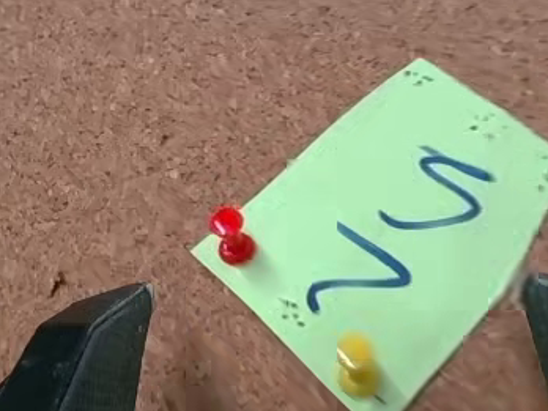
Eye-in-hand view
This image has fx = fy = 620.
Q1. I need the actual distance from the green note located at (x=399, y=259) to point (x=306, y=175), not the on-screen one.
A) 5.2 centimetres
B) 2.8 centimetres
C) 1.5 centimetres
D) 9.4 centimetres
A1. B

Q2. How far from the camera would you say point (x=326, y=216) is?
A) 29.4 centimetres
B) 13.5 centimetres
A2. B

Q3. i need the depth for point (x=306, y=175)
A) 14.1 centimetres
B) 26.6 centimetres
A3. A

Q4. How much distance separates the camera from the green note located at (x=399, y=259)?
A) 13.0 centimetres
B) 4.2 centimetres
C) 6.1 centimetres
D) 8.9 centimetres
A4. A

Q5. How far off is point (x=185, y=233) from whoever took this picture?
A) 13.3 centimetres
B) 3.6 centimetres
C) 6.9 centimetres
A5. A

Q6. Depth reading at point (x=322, y=216)?
A) 8.0 centimetres
B) 13.5 centimetres
C) 2.8 centimetres
D) 4.8 centimetres
A6. B

Q7. What's the spatial distance between point (x=322, y=216) and point (x=199, y=377)?
A) 4.3 centimetres
B) 2.4 centimetres
C) 1.4 centimetres
D) 0.8 centimetres
A7. A

Q8. How far is point (x=99, y=249) from point (x=185, y=233)?
A8. 1.8 centimetres.

